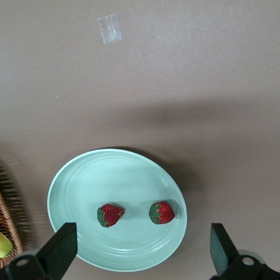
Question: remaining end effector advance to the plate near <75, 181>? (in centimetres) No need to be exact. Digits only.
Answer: 16

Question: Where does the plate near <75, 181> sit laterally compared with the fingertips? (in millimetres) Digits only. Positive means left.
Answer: 110

